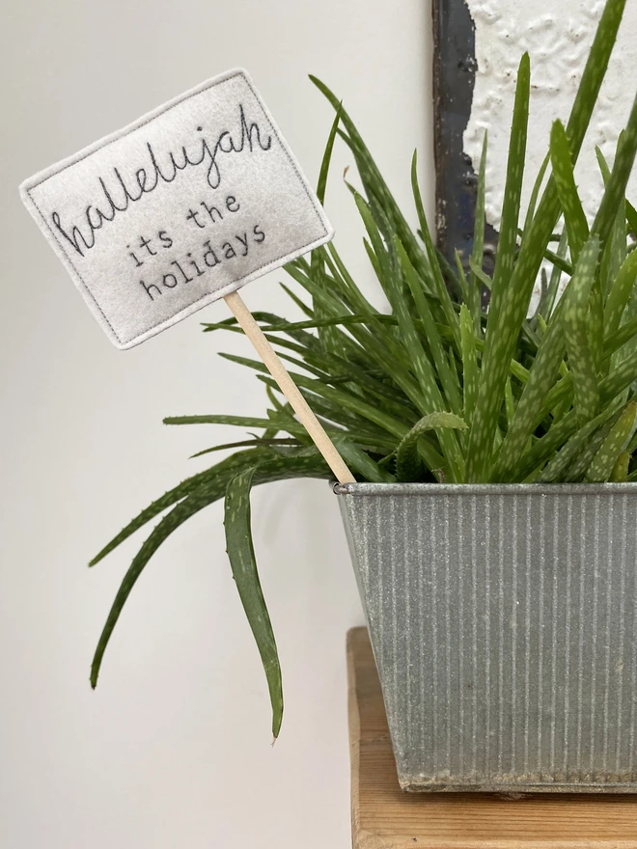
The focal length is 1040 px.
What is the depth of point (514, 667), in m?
0.456
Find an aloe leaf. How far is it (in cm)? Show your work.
Pixel: (251, 586)
Edges: (232, 479), (278, 734)
Size in pixels = √((278 - 232)² + (734 - 479)²) = 259 px
Real size ≈ 10.9 cm
Depth = focal length × real size / size in pixels = 1040 × 10.9 / 259 = 43.8 cm
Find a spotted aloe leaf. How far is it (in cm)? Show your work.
Pixel: (581, 334)
Edges: (583, 423), (587, 241)
Size in pixels = √((587 - 583)² + (423 - 241)²) = 182 px
Real size ≈ 7.1 cm
Depth = focal length × real size / size in pixels = 1040 × 7.1 / 182 = 40.6 cm
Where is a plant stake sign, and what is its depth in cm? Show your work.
Pixel: (185, 221)
Edges: (96, 143), (353, 479)
Size in pixels = √((353 - 96)² + (479 - 143)²) = 423 px
Real size ≈ 18.2 cm
Depth = focal length × real size / size in pixels = 1040 × 18.2 / 423 = 44.7 cm
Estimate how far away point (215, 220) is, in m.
0.446
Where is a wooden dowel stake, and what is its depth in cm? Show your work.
Pixel: (290, 388)
Edges: (230, 293), (349, 482)
Size in pixels = √((349 - 230)² + (482 - 293)²) = 223 px
Real size ≈ 10.0 cm
Depth = focal length × real size / size in pixels = 1040 × 10.0 / 223 = 46.6 cm
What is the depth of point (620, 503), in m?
0.444
